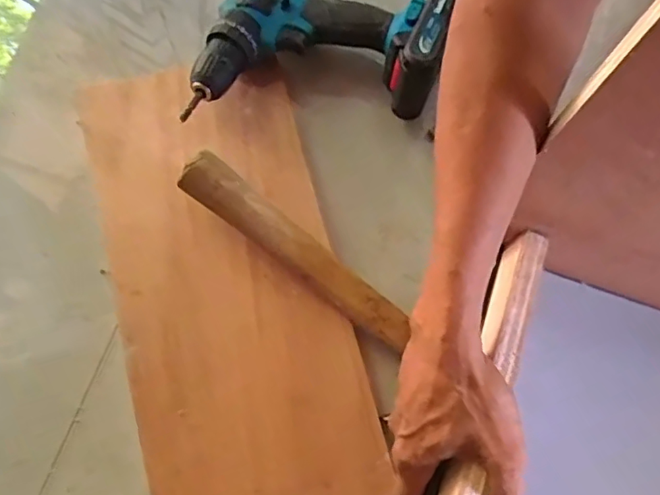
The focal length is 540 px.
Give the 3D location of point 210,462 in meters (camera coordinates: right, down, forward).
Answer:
(-0.099, 0.177, 0.425)

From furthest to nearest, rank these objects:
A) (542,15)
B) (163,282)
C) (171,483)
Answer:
(163,282) → (171,483) → (542,15)

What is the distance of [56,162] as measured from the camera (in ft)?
1.683

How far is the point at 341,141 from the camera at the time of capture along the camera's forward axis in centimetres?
54.2

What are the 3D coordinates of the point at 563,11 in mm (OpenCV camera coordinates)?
(122, -123, 299)

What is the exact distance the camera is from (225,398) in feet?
1.464

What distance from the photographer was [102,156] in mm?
511

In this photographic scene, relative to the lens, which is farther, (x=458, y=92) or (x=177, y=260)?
(x=177, y=260)

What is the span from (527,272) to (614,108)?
0.135 meters

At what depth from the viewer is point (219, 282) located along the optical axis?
0.466m

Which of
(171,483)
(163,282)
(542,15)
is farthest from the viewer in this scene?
(163,282)

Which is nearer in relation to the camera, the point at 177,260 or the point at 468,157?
the point at 468,157

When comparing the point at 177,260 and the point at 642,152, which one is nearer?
the point at 642,152

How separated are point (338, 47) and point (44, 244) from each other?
13.05 inches

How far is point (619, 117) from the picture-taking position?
280mm

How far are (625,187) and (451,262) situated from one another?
11.2 centimetres

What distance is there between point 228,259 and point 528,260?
0.244 m

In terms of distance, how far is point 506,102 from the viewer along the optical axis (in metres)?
0.305

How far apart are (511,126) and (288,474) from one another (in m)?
0.313

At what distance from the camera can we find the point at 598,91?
269 mm

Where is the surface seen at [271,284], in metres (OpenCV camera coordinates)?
(-0.052, 0.034, 0.468)

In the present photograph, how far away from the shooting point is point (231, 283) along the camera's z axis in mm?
465

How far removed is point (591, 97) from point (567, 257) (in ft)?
0.561
